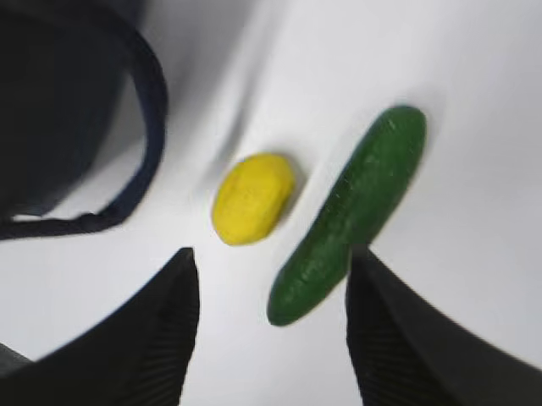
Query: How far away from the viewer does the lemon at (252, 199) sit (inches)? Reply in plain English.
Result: The range from the camera to the lemon at (252, 199) is 10.4 in.
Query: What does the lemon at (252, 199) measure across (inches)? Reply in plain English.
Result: The real-world width of the lemon at (252, 199) is close to 1.8 in.
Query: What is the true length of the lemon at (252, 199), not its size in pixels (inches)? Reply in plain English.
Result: The object referred to as the lemon at (252, 199) is roughly 2.7 in long.
